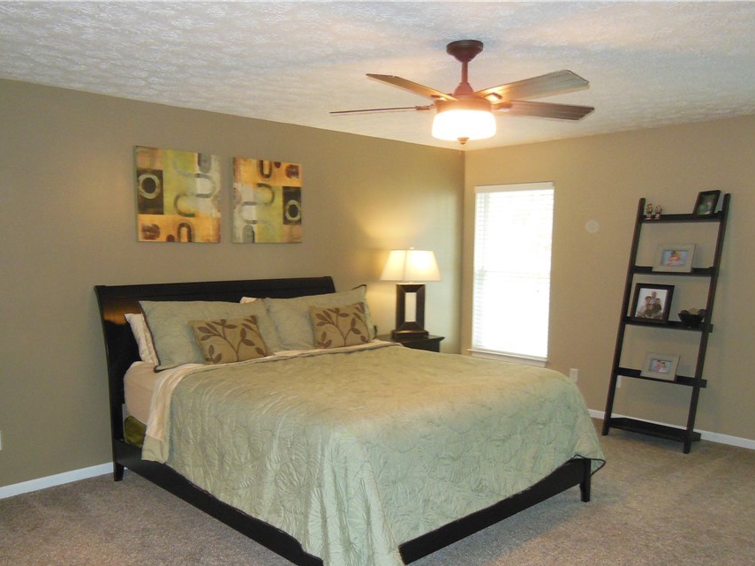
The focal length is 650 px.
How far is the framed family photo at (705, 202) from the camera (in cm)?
492.5
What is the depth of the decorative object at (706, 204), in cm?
492.5
